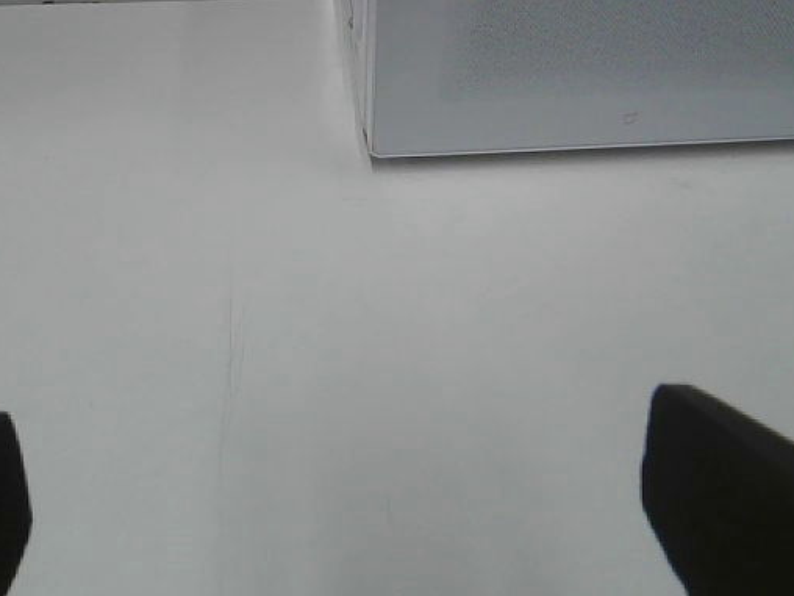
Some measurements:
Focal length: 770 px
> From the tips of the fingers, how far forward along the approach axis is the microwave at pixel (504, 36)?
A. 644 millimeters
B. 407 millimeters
B. 407 millimeters
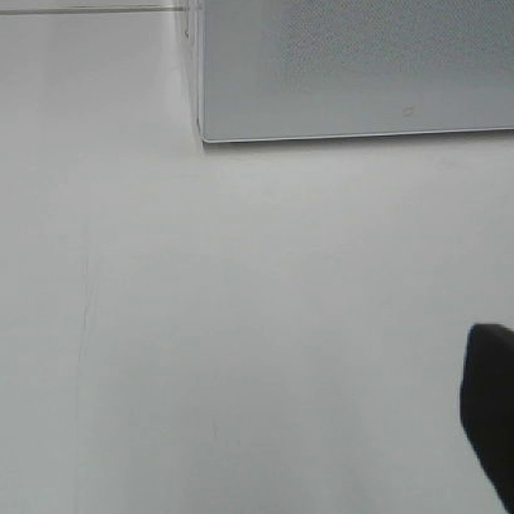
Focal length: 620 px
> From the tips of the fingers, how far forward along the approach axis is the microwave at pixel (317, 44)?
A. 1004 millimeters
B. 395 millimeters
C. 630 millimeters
B. 395 millimeters
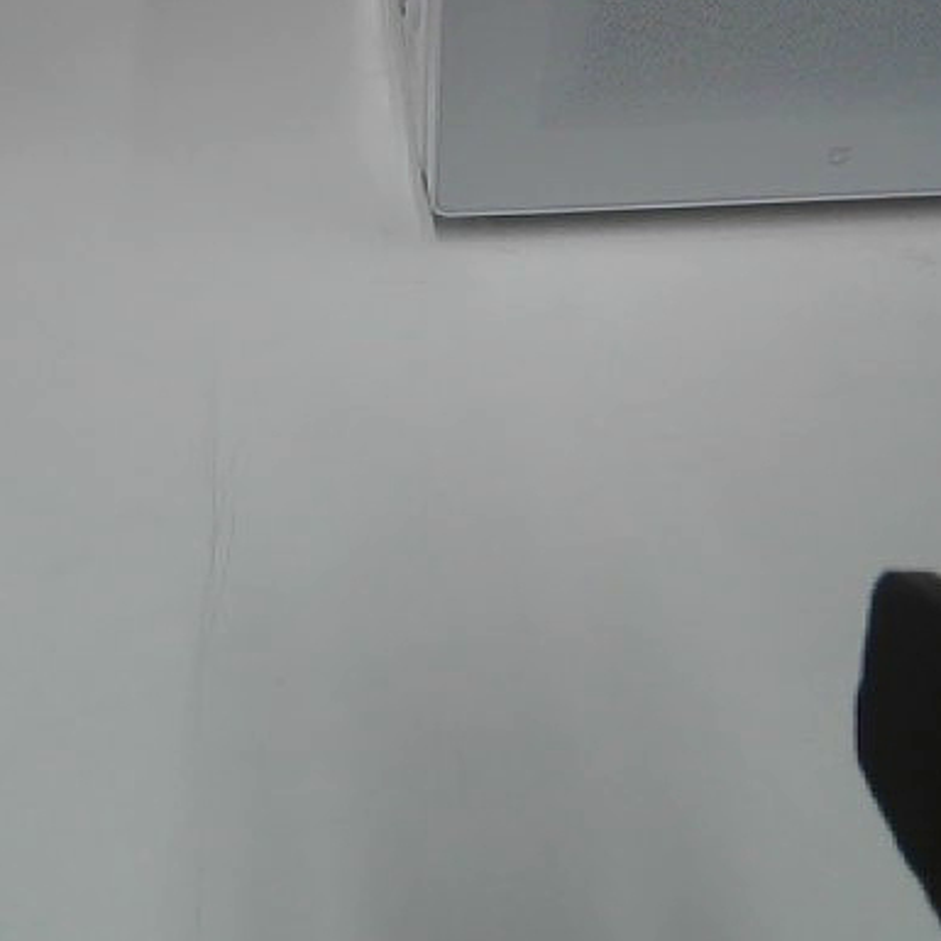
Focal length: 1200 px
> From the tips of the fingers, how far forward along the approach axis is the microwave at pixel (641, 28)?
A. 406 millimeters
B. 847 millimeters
A. 406 millimeters
